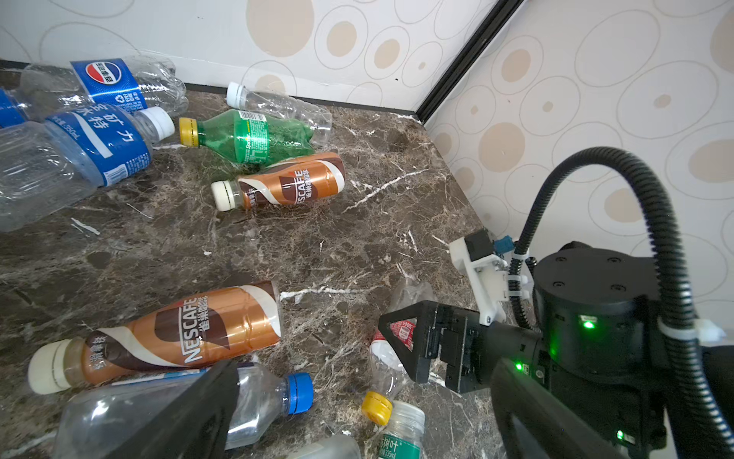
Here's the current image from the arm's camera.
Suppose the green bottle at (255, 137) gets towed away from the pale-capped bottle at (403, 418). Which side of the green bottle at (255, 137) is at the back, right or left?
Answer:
right
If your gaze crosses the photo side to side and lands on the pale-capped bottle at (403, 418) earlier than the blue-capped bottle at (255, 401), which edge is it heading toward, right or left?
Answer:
left
